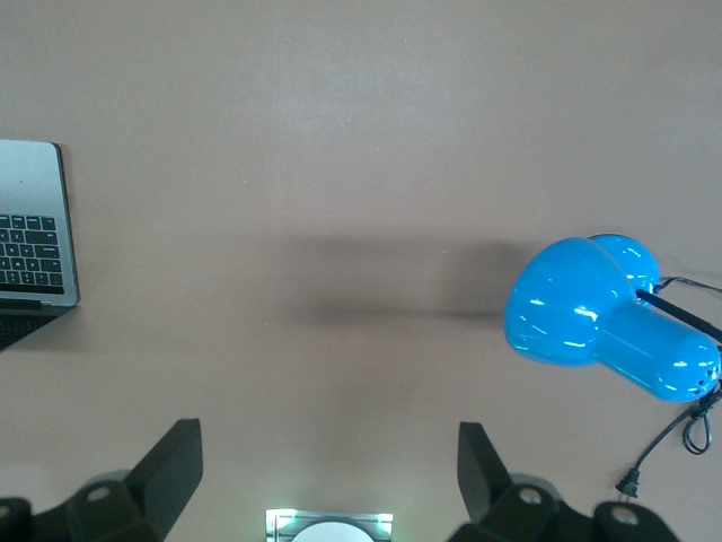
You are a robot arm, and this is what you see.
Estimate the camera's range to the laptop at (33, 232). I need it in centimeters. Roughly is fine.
55 cm
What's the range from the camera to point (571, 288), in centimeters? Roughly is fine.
33 cm
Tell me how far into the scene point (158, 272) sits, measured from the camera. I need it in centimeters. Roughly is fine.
57 cm
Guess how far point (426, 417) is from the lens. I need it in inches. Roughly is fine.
25 in
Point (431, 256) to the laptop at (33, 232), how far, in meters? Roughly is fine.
0.51 m
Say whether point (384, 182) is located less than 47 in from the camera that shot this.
yes
